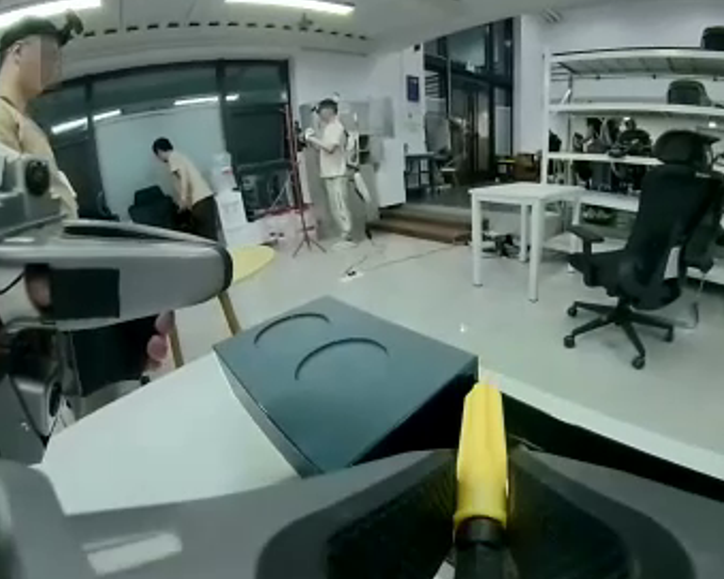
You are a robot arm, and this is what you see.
What depth would a depth sensor at the camera report for the office chair at (x=641, y=259)?
Roughly 108cm
Need the farther of the surface at (x=210, y=116) and the surface at (x=423, y=396) from the camera.
The surface at (x=210, y=116)
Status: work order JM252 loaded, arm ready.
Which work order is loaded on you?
Work order JM252.
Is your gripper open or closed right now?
It is closed around a yellow object.
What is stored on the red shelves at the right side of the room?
The shelves are white, not red, and they hold several dark objects.
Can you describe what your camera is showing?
I see a bright indoor workspace with a dark box on a white surface in front of me, a yellow-handled object at my gripper, and people, chairs, a small table and shelves in the background.
